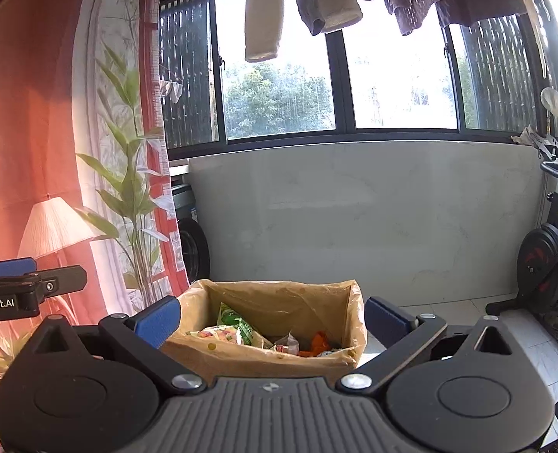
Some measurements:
What is the direct line distance between pixel 95,212 and pixel 213,134, in feet? Number only.
4.0
How far is pixel 379,81 located from pixel 351,358, in feet? Number only.
5.3
depth of pixel 139,36
I need it in feet. Number only.
2.4
Compute the norm of the vector from pixel 139,36 to pixel 474,116. I need it in feet. Number only.
5.9
How much distance separates the camera from pixel 238,36, in feet? Number only.
5.0
